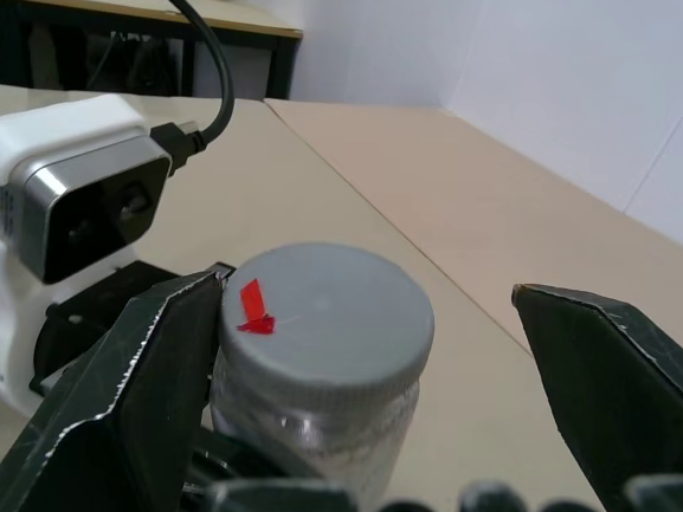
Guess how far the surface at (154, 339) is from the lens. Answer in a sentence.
The surface at (154, 339) sits 6.7 cm from the camera.

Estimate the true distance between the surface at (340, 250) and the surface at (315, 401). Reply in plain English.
Straight-line distance, the surface at (340, 250) to the surface at (315, 401): 3.6 cm.

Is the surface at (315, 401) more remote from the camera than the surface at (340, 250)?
no

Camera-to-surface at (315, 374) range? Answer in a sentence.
The camera is separated from the surface at (315, 374) by 8.6 cm.

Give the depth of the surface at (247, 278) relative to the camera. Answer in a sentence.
Measured from the camera, the surface at (247, 278) is 9.7 cm away.

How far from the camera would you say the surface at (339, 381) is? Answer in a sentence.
From where the picture was taken, the surface at (339, 381) is about 8.6 cm away.

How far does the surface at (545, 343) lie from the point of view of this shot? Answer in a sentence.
The surface at (545, 343) has a depth from the camera of 9.2 cm.

